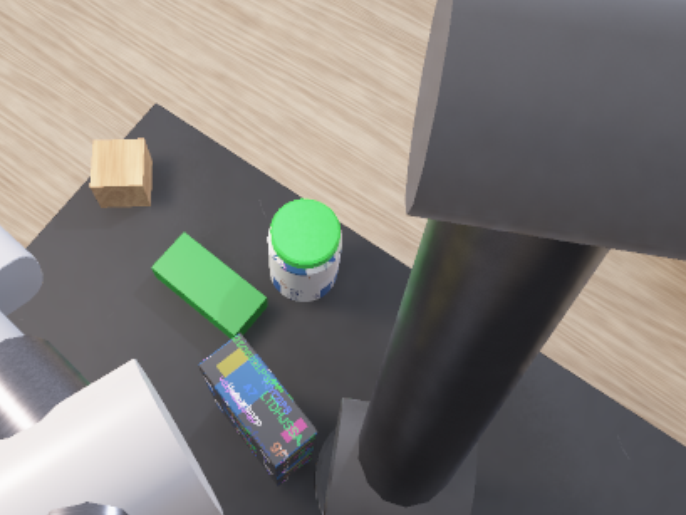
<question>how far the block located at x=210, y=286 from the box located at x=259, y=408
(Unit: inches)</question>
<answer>About 7.5in.</answer>
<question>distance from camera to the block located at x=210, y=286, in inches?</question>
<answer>28.3in or so.</answer>
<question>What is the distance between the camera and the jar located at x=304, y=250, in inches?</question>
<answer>Around 25.7in.</answer>
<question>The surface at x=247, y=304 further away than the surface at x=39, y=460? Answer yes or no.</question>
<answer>yes</answer>
